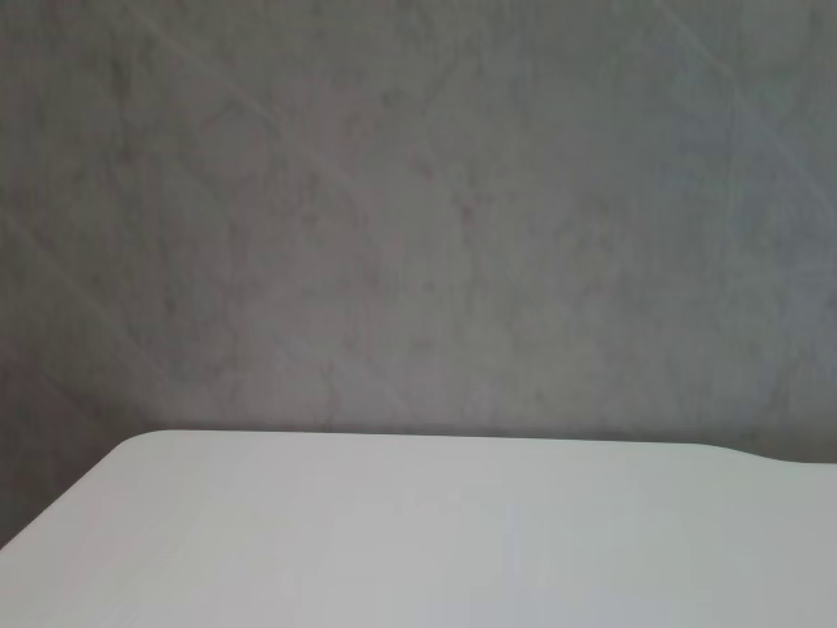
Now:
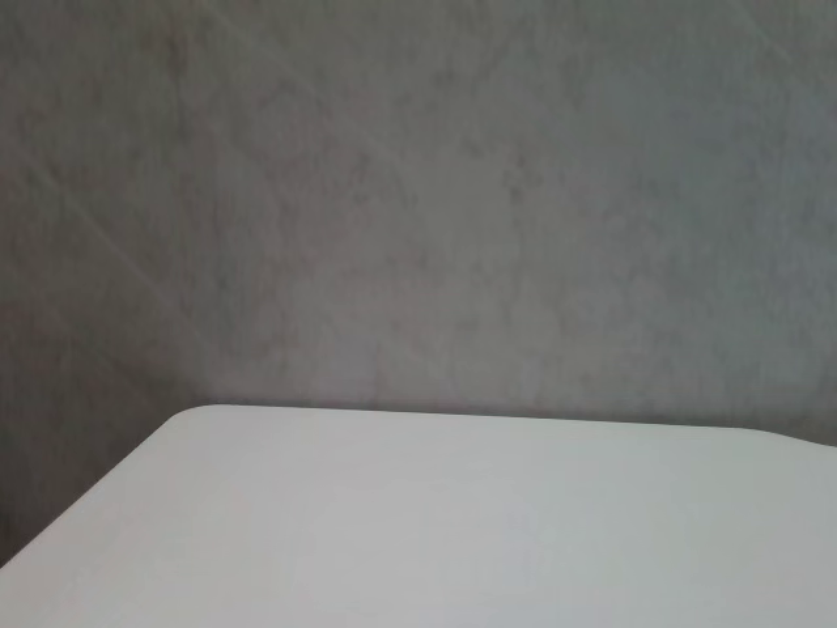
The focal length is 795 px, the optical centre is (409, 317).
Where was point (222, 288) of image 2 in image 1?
[171, 310]
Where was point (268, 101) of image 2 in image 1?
[215, 121]
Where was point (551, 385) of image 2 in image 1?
[505, 404]
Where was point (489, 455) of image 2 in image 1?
[442, 478]
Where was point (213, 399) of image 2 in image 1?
[164, 424]
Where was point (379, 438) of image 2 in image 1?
[332, 462]
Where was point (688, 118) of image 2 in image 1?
[634, 137]
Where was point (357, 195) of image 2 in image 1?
[307, 215]
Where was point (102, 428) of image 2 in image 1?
[50, 455]
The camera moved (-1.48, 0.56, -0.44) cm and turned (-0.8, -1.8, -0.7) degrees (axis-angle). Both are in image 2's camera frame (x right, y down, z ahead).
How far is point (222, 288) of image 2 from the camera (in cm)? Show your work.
In image 1: (171, 310)
Lens distortion: small
With the camera's turn undone = (171, 310) rotated by (0.8, 1.8, 0.7) degrees = (198, 296)
Parallax in x = 198 - 222 = -24 px
Pixels from centre = 198 - 409 = -211 px
Depth = (focal length × move right - pixels from centre × move ahead) / parallax = (795 × (-1.48) - (-211) × (-0.44)) / (-24) = (-1176.6 - 92.84) / (-24) = -1269.44 / (-24) = 52.9 cm
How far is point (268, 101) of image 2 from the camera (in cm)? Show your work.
In image 1: (215, 121)
Lens distortion: small
With the camera's turn undone = (215, 121) rotated by (0.8, 1.8, 0.7) degrees = (243, 108)
Parallax in x = 243 - 268 = -25 px
Pixels from centre = 243 - 409 = -166 px
Depth = (focal length × move right - pixels from centre × move ahead) / parallax = (795 × (-1.48) - (-166) × (-0.44)) / (-25) = (-1176.6 - 73.04) / (-25) = -1249.64 / (-25) = 50.0 cm
